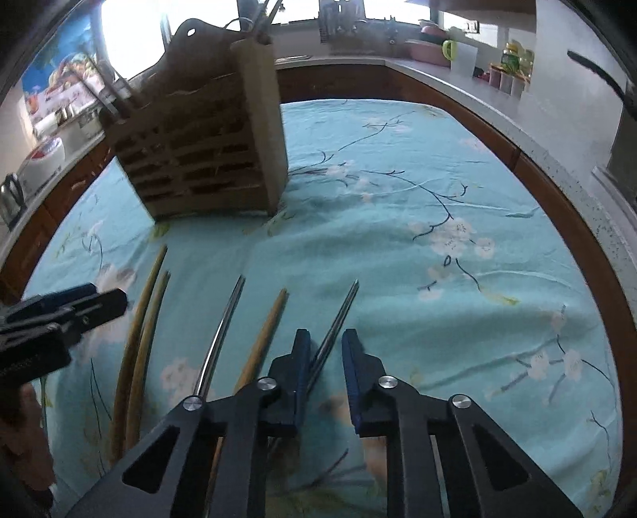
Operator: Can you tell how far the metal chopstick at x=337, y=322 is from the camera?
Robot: 13.4 centimetres
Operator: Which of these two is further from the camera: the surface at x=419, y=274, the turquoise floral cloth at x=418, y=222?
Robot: the turquoise floral cloth at x=418, y=222
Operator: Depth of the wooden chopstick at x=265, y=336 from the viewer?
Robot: 13.1 centimetres
